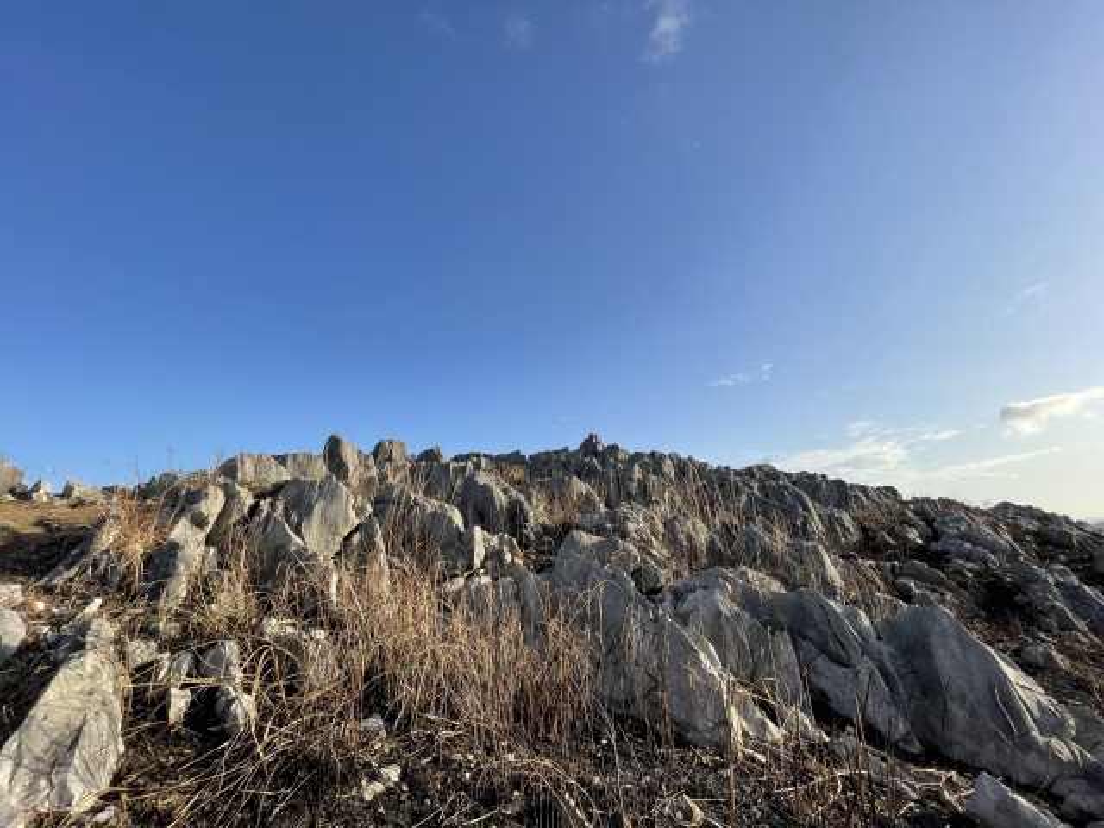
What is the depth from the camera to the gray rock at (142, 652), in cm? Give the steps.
Opposite edges: (123, 652), (158, 652)
Actual span across the line of sight ≈ 26.3 cm
Span in pixels = 158 - 123 = 35 px
Focal length ≈ 540 px
Depth = focal length · actual span / span in pixels = 540 · 26.3 / 35 = 405.8 cm
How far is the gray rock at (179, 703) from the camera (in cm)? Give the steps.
Opposite edges: (174, 686), (174, 725)
Actual span across the line of sight ≈ 27.3 cm
Span in pixels = 725 - 686 = 39 px
Depth = focal length · actual span / span in pixels = 540 · 27.3 / 39 = 378.0 cm
